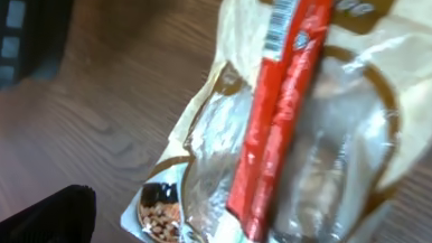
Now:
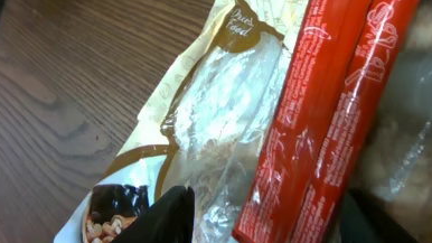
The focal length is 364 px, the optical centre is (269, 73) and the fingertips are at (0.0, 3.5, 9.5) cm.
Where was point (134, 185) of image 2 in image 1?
[168, 182]
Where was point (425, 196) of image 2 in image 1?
[320, 180]
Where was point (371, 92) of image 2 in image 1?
[286, 125]
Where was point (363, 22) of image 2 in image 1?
[280, 88]
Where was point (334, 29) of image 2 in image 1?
[268, 90]
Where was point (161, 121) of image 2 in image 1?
[183, 141]
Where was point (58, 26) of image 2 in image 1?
[106, 71]
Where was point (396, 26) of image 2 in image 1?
[298, 89]
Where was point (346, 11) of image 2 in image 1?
[273, 80]
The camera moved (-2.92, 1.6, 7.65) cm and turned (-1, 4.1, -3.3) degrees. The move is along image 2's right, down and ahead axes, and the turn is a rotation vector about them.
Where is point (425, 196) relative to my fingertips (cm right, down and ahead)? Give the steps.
Same point in image 1: (320, 180)
Lens distortion: small
Corrected for the turn = (320, 180) rotated by (1, -4.1, 3.3) degrees = (288, 174)
Parallax in x = 288 − 425 = -137 px
Pixels from centre = 288 − 269 = 19 px
Depth = (focal length × move right − pixels from centre × move ahead) / parallax = (364 × (-2.92) − 19 × 7.65) / (-137) = (-1062.88 − 145.35) / (-137) = -1208.23 / (-137) = 8.8 cm
Right of the camera = (x − centre x) × depth / focal length = (425 − 269) × 8.8 / 364 = 3.8 cm
Down from the camera = (y − centre y) × depth / focal length = (196 − 73) × 8.8 / 364 = 3.0 cm
From the fingertips = (right, down, depth) − fingertips = (3.8, 3.0, 8.8) − (0.0, 3.5, 9.5) = (3.8, -0.5, -0.7) cm
Is that point where the fingertips would close? maybe
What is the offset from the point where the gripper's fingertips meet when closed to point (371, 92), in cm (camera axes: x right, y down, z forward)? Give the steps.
Same point in image 1: (286, 125)
Lens distortion: small
Corrected for the turn = (286, 125) rotated by (1, -4.1, 3.3) degrees = (257, 119)
Parallax in x = 257 − 371 = -114 px
Pixels from centre = 257 − 269 = -12 px
Depth = (focal length × move right − pixels from centre × move ahead) / parallax = (364 × (-2.92) − (-12) × 7.65) / (-114) = (-1062.88 − (-91.8)) / (-114) = -971.08 / (-114) = 8.5 cm
Right of the camera = (x − centre x) × depth / focal length = (371 − 269) × 8.5 / 364 = 2.4 cm
Down from the camera = (y − centre y) × depth / focal length = (92 − 73) × 8.5 / 364 = 0.4 cm
From the fingertips = (right, down, depth) − fingertips = (2.4, 0.4, 8.5) − (0.0, 3.5, 9.5) = (2.4, -3.1, -1.0) cm
Is that point where the fingertips would close? no
